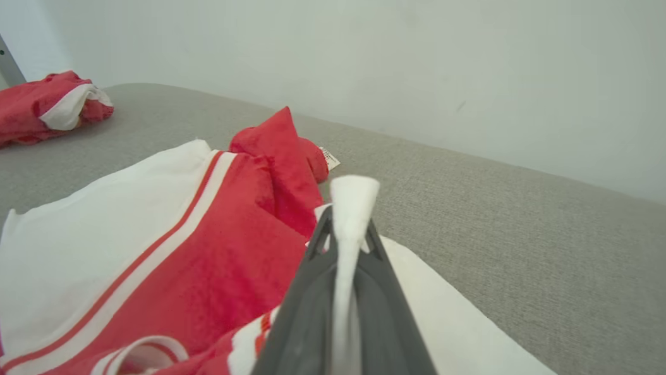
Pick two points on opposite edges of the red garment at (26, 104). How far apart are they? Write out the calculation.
Physical size: about 6.3 cm
Endpoints: (20, 84), (38, 141)
Apparent size = sqrt((38 - 20)^2 + (141 - 84)^2) = 60 px
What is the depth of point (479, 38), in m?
0.41
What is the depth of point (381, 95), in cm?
51.2
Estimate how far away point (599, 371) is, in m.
0.15
